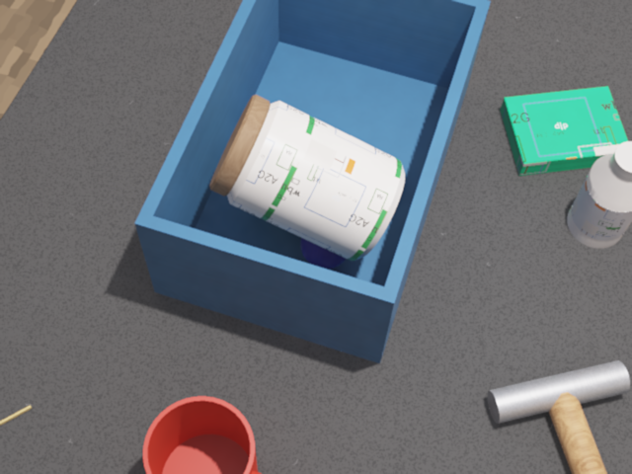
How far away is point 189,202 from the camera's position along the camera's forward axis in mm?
794

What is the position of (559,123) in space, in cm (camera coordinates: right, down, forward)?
(22.4, -10.4, 87.8)

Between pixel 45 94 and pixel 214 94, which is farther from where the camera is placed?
pixel 45 94

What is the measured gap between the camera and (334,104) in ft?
2.969

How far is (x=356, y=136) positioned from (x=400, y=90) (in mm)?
69

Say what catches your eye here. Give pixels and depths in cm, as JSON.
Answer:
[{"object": "jar", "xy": [309, 178], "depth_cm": 69.5}, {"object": "hammer", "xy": [564, 407], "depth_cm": 74.5}]

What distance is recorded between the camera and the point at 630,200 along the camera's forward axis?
773 millimetres

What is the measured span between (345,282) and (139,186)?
0.861 feet

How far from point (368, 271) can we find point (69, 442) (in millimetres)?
283

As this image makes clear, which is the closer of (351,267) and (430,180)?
(430,180)

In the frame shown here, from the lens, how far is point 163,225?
70.5 cm

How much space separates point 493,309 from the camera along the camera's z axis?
81.1 centimetres

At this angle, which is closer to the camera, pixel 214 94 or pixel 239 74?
pixel 214 94

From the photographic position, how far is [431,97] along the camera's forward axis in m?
0.912

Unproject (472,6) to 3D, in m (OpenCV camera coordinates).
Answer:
(0.134, -0.197, 0.815)

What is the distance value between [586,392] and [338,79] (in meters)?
0.374

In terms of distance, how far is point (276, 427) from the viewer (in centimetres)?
75.7

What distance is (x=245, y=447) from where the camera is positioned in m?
0.731
